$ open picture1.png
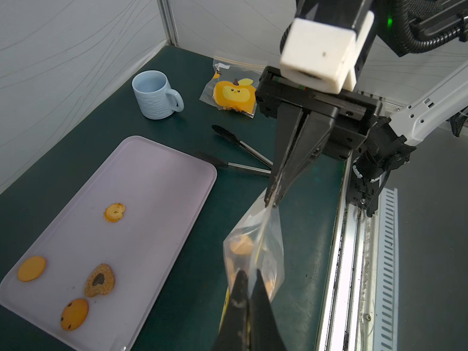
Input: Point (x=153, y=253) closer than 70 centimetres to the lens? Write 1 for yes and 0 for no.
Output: 1
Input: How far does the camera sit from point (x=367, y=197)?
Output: 45.8 centimetres
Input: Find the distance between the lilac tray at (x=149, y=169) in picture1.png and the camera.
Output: 51.5 centimetres
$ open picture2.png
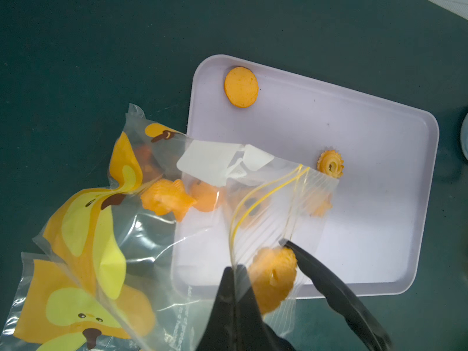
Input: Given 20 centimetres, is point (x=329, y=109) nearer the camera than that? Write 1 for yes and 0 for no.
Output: 0
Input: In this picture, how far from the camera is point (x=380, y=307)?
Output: 32.1 centimetres
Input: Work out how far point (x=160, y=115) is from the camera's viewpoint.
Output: 21.6 centimetres
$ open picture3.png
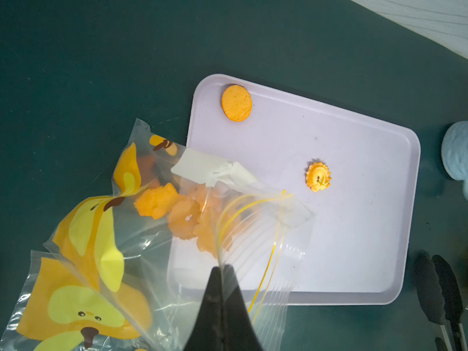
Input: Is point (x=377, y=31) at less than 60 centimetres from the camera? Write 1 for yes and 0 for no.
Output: 1
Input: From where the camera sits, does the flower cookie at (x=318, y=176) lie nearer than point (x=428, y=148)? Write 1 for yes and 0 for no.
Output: 1
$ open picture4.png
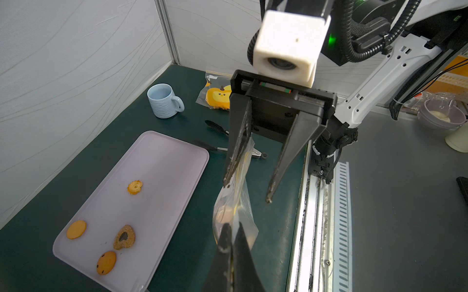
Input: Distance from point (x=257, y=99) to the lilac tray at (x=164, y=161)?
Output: 46.0 centimetres
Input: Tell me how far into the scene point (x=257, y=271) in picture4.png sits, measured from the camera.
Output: 37.7 centimetres
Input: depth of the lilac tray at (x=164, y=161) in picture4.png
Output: 53.3 centimetres
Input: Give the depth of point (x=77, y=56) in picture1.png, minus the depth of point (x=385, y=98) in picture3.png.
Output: 21.1 centimetres
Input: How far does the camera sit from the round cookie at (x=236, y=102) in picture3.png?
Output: 25.0 centimetres
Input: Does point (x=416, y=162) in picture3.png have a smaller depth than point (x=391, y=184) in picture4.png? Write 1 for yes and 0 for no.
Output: 1
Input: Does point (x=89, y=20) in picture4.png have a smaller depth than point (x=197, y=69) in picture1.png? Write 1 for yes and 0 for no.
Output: 1
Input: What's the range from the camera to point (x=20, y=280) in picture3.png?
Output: 19.7 centimetres
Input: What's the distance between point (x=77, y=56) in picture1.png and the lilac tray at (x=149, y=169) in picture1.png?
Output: 33.6 centimetres
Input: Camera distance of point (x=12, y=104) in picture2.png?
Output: 18.4 centimetres
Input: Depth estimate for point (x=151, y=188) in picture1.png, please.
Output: 49.0 centimetres
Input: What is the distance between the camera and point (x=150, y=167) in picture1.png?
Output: 51.6 centimetres
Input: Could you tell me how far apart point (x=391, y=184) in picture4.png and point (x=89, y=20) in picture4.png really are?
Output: 101.7 centimetres
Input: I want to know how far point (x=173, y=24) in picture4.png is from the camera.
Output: 77.3 centimetres
